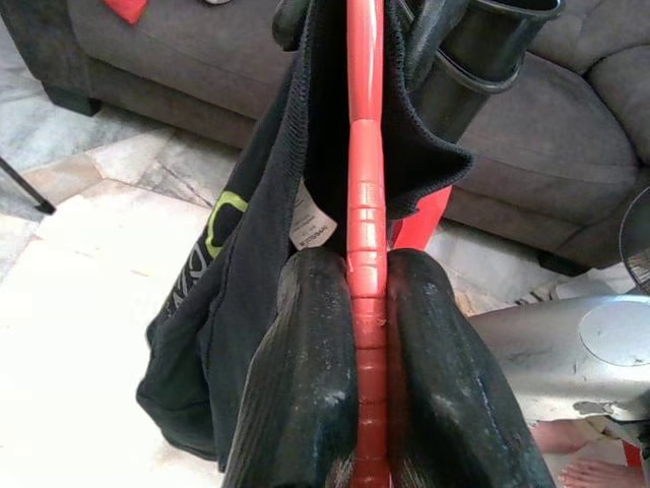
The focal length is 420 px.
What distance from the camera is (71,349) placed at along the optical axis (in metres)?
0.798

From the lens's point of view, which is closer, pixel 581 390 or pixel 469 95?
pixel 581 390

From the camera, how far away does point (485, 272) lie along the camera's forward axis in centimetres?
121.1

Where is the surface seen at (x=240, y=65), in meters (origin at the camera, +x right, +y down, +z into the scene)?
(-0.212, -0.422, 0.969)

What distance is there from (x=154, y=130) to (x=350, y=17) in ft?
4.227

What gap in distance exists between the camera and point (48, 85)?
3.714 feet

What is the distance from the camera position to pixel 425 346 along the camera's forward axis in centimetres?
6.2

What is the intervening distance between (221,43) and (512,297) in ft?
3.349

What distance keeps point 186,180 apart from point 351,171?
1.138m

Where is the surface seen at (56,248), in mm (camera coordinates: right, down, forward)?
(-615, 12, 917)

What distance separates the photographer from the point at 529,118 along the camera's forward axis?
989 millimetres

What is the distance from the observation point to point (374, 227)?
8.7 centimetres

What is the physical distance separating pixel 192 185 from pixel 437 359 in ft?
3.817

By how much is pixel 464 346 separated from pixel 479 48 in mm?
562

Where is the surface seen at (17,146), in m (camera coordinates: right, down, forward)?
(-0.814, -0.252, 1.062)

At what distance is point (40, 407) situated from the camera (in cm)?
72.7

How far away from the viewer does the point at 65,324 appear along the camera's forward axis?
822 millimetres

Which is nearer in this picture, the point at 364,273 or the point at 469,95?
the point at 364,273

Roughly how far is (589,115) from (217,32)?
37.47 inches

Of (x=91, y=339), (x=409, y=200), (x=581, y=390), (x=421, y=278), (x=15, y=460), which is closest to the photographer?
(x=421, y=278)

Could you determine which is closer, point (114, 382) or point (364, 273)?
point (364, 273)

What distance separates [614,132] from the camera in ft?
3.425

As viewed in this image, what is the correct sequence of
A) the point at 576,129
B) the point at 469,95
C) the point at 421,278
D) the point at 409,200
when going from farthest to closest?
the point at 576,129, the point at 469,95, the point at 409,200, the point at 421,278
